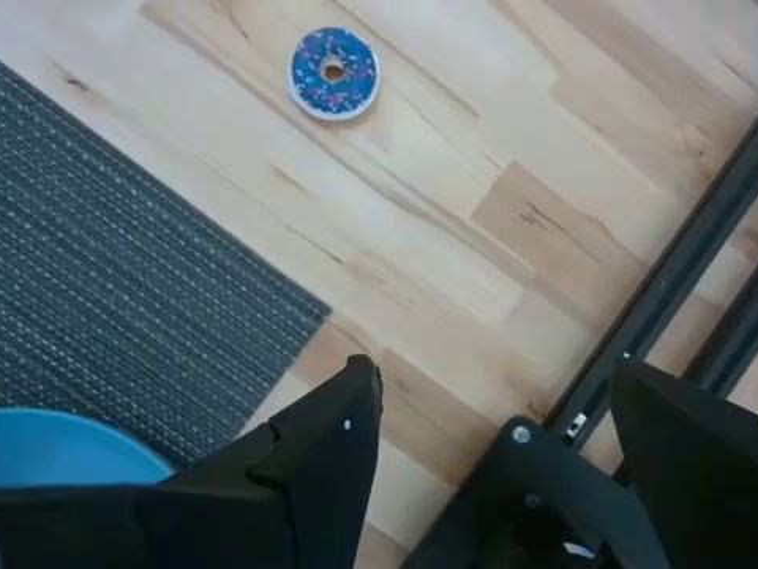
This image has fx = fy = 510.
offset to the blue plate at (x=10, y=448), gripper frame - 9 inches left, 4 inches down, 5 inches forward
fingertip plane to the small blue-iced donut - 8 inches
the small blue-iced donut alignment move from the gripper's centerline - 3 inches left, 3 inches up
